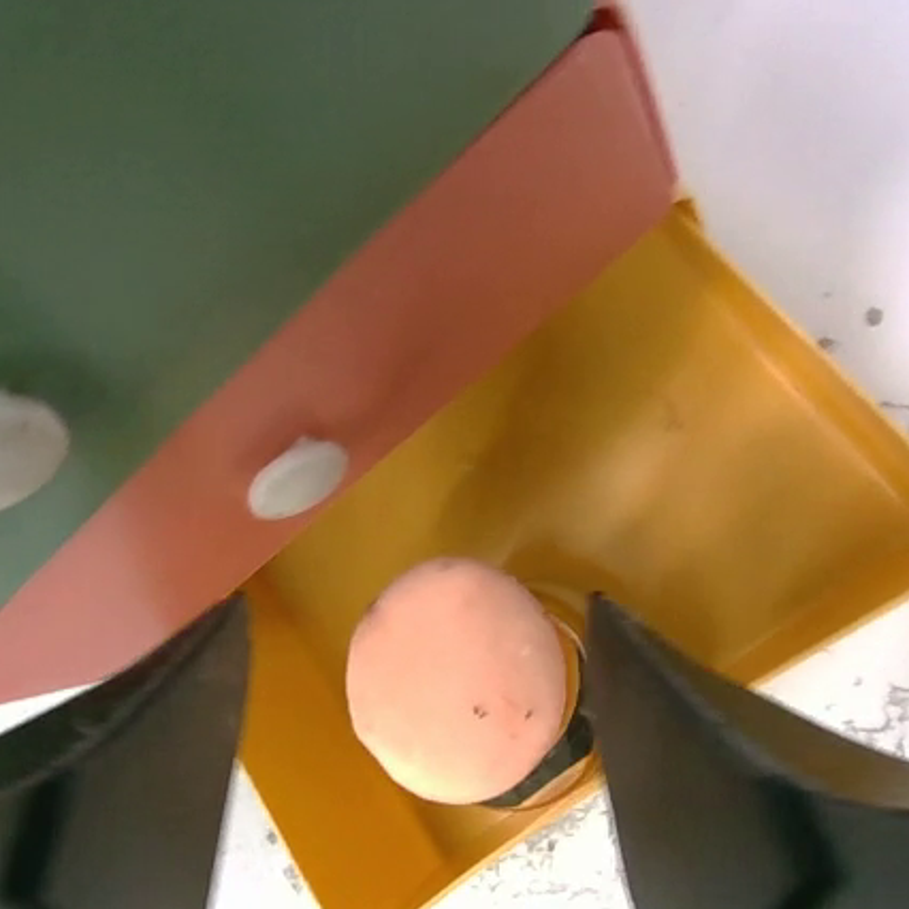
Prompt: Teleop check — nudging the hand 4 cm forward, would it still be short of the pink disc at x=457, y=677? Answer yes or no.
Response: No

